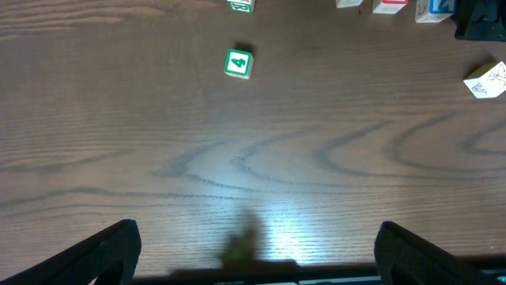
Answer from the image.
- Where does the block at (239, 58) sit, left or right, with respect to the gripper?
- left
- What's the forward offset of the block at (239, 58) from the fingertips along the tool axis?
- 0.259 metres
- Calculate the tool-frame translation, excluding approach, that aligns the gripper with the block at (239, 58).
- left 0.019 metres / up 0.026 metres
